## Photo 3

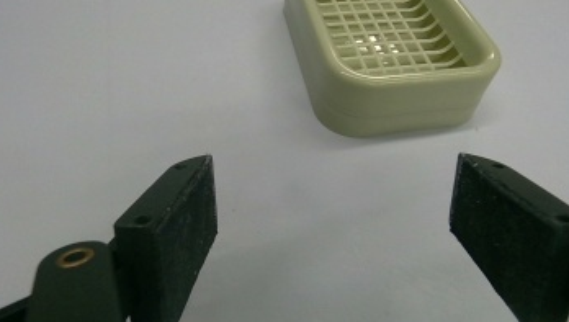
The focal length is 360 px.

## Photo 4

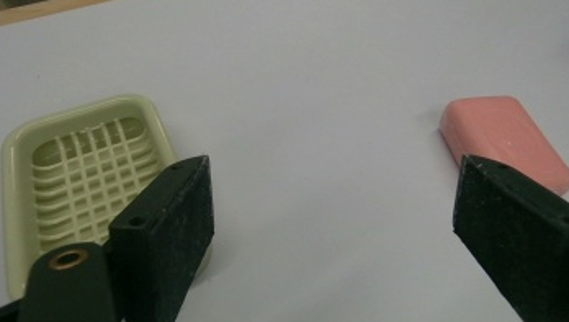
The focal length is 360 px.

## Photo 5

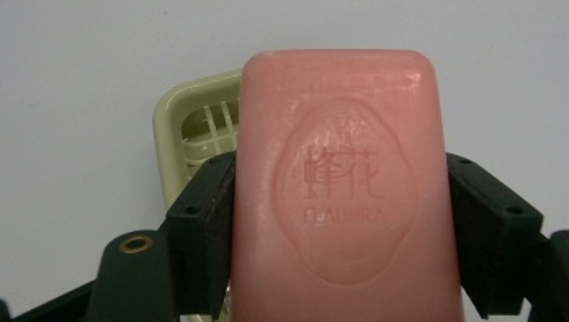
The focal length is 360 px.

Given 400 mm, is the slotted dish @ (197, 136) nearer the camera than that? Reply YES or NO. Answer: YES
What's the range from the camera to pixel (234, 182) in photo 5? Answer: 87 mm
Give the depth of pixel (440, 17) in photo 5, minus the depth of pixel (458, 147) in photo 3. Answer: 62 mm
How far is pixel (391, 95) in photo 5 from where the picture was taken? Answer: 84 mm
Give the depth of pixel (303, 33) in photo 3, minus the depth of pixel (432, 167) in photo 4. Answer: -54 mm
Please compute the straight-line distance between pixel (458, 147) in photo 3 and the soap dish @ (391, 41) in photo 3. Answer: 66 mm
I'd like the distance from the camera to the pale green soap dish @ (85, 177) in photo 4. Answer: 209 mm
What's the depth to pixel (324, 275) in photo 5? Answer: 75 mm
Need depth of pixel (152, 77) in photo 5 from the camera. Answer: 217 mm
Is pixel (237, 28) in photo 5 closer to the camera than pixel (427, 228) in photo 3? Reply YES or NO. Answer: NO
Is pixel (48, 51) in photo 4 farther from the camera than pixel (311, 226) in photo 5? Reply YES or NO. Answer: YES
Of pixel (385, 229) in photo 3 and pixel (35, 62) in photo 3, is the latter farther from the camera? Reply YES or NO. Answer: YES
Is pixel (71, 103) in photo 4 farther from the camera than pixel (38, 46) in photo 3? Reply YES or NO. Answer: YES
